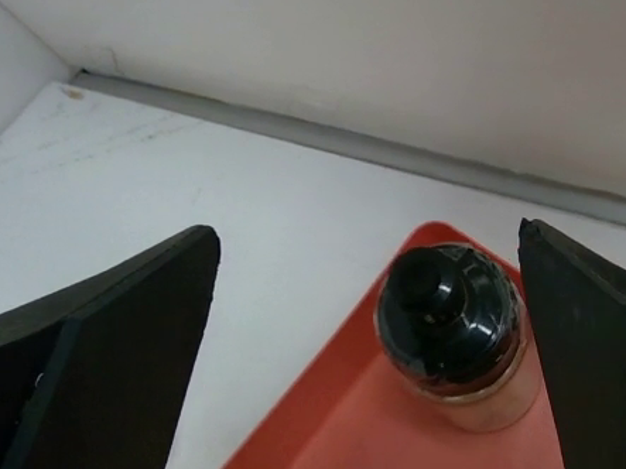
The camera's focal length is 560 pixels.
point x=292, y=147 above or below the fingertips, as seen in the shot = above
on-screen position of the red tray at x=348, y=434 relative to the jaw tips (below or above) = below
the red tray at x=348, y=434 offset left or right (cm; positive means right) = -1.6
